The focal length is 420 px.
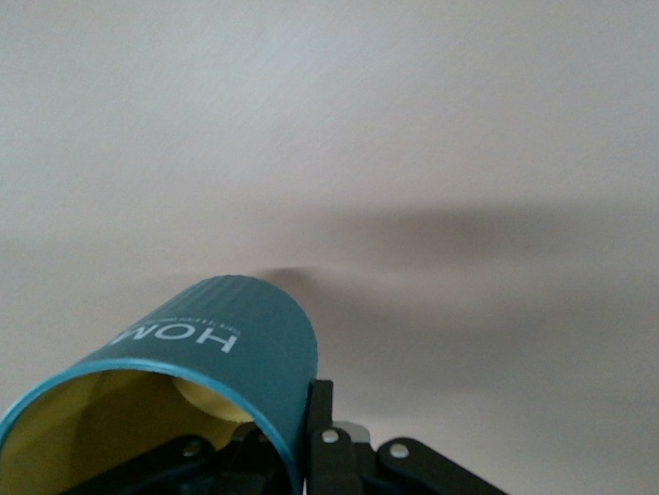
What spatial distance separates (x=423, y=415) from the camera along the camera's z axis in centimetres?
25.2

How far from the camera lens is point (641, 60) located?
0.642 ft

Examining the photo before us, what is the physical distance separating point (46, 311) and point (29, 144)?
0.102 m

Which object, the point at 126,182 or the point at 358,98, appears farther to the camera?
the point at 126,182

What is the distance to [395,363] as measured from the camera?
246mm

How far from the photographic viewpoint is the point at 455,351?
0.240 metres

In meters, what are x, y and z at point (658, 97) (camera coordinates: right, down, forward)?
(0.159, -0.073, 0.198)

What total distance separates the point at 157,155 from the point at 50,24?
85 mm

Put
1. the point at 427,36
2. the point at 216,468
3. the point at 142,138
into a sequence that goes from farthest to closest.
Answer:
the point at 142,138, the point at 427,36, the point at 216,468

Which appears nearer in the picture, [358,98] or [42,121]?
[358,98]

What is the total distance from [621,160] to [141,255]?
265mm

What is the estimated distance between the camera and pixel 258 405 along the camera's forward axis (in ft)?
0.348

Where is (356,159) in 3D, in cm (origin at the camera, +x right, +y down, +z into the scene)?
(1.4, -4.6, 22.1)

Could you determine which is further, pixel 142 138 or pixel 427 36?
pixel 142 138

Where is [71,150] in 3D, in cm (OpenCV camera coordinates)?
(-14.5, -5.5, 23.8)

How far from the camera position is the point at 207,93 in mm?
222

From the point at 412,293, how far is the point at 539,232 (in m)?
0.075

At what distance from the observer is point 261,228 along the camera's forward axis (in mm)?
237

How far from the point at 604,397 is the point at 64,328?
1.081 ft

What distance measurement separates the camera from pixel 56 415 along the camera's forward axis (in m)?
0.134

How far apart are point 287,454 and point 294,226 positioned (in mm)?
143

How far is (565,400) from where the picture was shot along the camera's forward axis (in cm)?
23.9

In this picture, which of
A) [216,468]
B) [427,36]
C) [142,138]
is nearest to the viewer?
[216,468]
